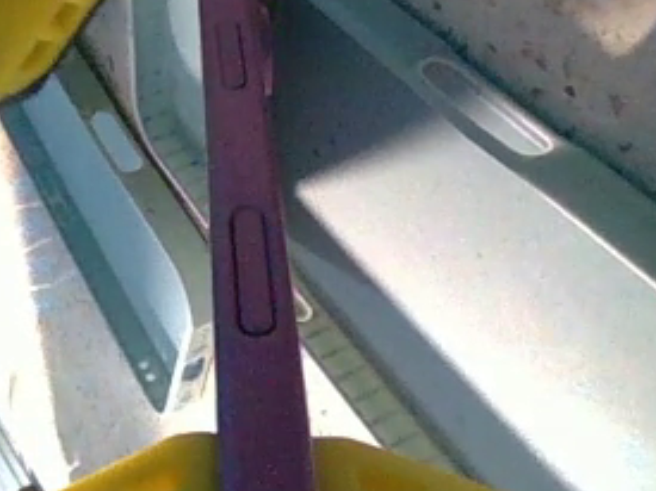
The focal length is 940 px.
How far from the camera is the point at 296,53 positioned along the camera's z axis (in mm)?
163

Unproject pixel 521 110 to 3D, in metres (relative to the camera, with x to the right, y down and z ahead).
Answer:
(0.026, -0.018, 0.125)

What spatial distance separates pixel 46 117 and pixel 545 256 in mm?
212

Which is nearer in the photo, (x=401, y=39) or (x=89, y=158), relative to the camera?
(x=401, y=39)

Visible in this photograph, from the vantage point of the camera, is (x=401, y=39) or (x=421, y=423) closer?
(x=401, y=39)

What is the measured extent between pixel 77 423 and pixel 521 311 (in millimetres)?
322

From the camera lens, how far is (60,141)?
11.61 inches

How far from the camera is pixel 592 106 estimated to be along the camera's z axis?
11.7cm

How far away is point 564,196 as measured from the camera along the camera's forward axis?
4.41 inches

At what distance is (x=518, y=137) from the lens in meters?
0.121

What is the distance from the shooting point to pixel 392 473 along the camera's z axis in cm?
8.5

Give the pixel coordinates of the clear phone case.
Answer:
(554, 275)

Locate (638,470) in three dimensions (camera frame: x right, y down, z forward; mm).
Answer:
(41, 29, 130)

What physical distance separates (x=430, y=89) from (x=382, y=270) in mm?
49

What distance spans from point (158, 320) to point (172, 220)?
4.9 centimetres

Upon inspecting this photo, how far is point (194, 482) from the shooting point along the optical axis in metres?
0.082

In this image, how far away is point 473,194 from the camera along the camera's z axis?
0.139 metres

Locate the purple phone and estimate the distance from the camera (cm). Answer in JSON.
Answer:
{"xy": [249, 275], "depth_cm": 9.5}
